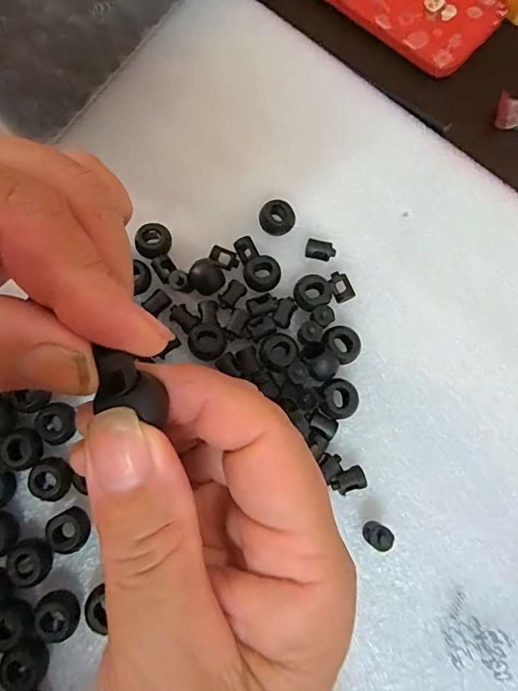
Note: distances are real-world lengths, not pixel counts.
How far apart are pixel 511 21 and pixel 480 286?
0.596ft

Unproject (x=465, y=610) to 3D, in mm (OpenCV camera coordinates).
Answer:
(85, 109, 214)

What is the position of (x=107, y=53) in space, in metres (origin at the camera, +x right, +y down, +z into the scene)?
(-0.081, -0.157, 0.231)

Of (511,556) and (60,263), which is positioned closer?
(60,263)

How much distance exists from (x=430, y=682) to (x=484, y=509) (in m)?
0.072

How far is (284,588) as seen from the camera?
11.2 cm

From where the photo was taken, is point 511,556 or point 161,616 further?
point 511,556

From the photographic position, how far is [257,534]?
11.5 centimetres

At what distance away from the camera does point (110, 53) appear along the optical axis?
23.3cm

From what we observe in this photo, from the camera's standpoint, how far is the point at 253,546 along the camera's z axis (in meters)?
0.116

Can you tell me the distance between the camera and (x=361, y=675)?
20.8 cm

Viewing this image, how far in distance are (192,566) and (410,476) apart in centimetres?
14.2

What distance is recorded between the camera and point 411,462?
0.737 ft

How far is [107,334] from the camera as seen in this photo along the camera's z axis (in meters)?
0.098

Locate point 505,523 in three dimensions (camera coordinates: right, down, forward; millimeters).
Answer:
(108, 77, 223)

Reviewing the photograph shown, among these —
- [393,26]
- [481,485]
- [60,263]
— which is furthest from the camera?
[393,26]

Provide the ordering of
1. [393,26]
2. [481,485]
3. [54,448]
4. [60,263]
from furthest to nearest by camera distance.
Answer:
[393,26]
[481,485]
[54,448]
[60,263]

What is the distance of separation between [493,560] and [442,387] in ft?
0.245

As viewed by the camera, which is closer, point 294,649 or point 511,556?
point 294,649

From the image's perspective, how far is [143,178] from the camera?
23.9 centimetres

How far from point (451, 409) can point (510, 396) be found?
2.9 cm

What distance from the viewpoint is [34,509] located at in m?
0.208

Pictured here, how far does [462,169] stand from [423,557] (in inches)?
7.62
